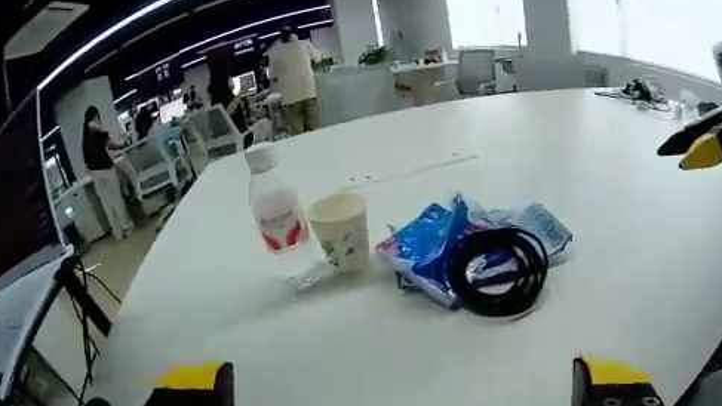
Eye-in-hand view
Prompt: Let me know whether the white paper cup exceeds 30 mm in width.
(A) No
(B) Yes
Response: (B) Yes

Prompt: What's the distance from my viewpoint to the bottle?
(A) 307 mm
(B) 204 mm
(C) 135 mm
(D) 90 mm
Response: (A) 307 mm

Prompt: I'd like to know the distance between the bottle located at column 276, row 206 and the white paper cup located at column 338, row 215.
(A) 175 mm
(B) 80 mm
Response: (B) 80 mm

Prompt: Could you tell me how long the white paper cup is in the real world?
(A) 146 mm
(B) 94 mm
Response: (B) 94 mm

